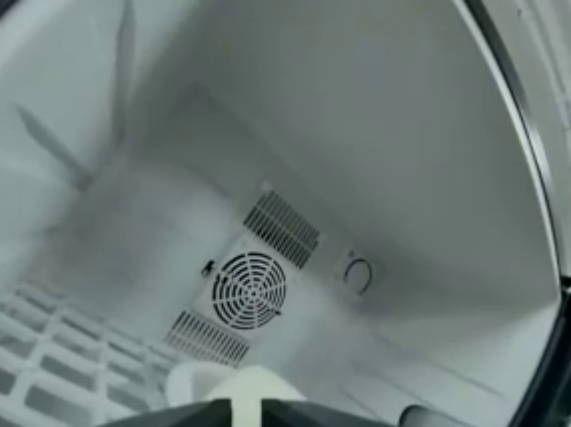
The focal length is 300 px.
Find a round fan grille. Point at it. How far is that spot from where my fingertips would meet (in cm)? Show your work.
Where the fingertips would meet: at (276, 389), depth ~ 11.0 cm
Round fan grille: at (250, 284), depth ~ 29.2 cm
Forward = object depth - fingertip depth = 29.2 - 11.0 = 18.2 cm
Right of the fingertips ~ -1.3 cm
Down from the fingertips ~ -2.1 cm
Distance = sqrt(forward**2 + right**2 + down**2) = sqrt(18.2**2 + (-1.3)**2 + (-2.1)**2) = 18.4 cm
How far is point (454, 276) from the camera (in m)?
0.294
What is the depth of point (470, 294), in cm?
28.7
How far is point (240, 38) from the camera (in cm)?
17.8
